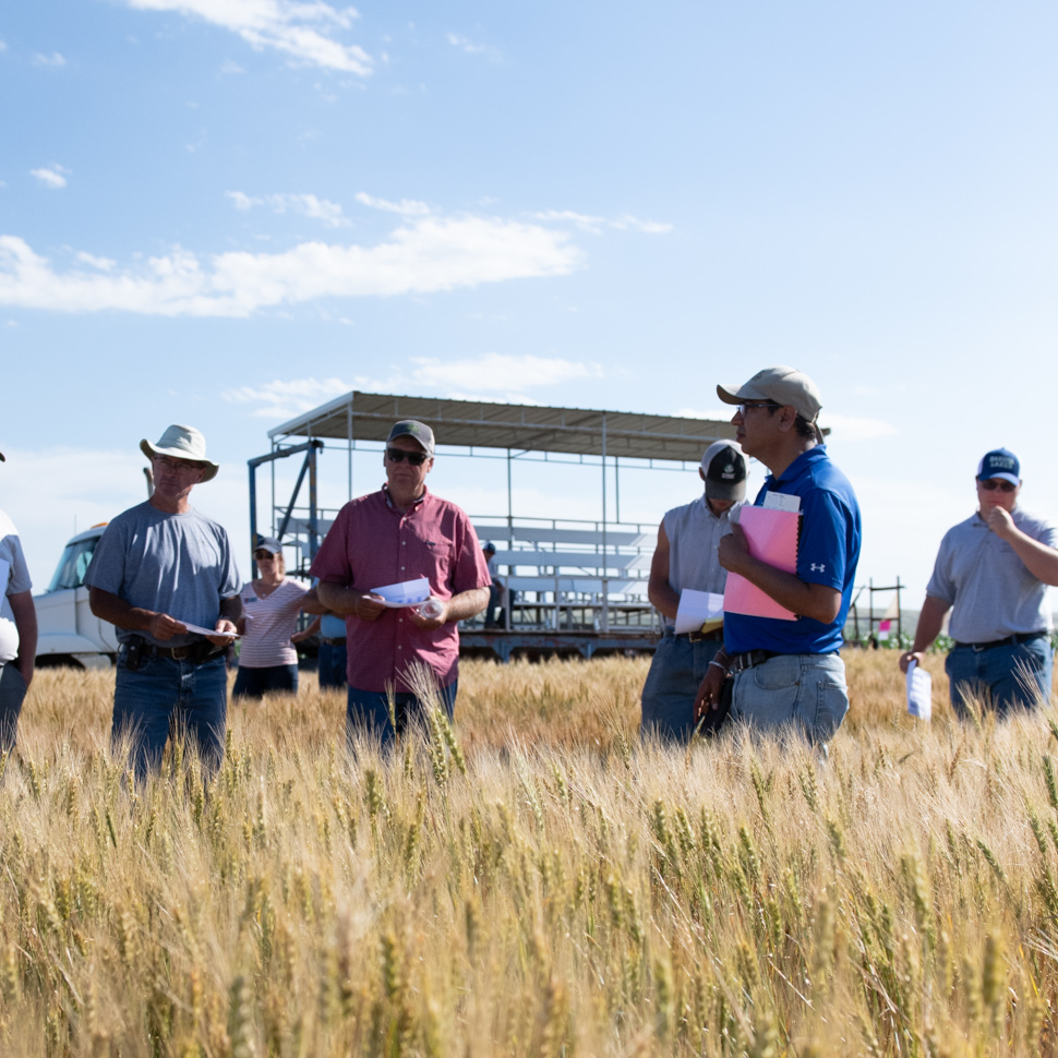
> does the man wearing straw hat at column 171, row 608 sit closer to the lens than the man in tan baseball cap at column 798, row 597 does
No.
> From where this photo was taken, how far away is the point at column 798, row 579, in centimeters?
361.1 centimeters.
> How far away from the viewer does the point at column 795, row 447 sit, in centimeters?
373.1 centimeters.
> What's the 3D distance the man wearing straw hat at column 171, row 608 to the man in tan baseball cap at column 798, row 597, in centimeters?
197.7 centimeters.
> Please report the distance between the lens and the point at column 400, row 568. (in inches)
180.9 inches.
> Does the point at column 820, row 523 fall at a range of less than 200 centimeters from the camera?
No.
